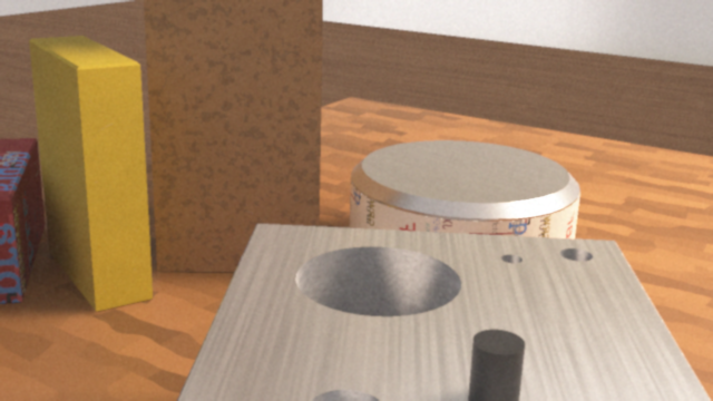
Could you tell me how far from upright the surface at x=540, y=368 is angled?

90°.

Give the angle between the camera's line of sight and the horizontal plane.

20°.

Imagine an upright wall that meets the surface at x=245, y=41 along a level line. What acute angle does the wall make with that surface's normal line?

90°.

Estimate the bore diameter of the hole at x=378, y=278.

37 millimetres.

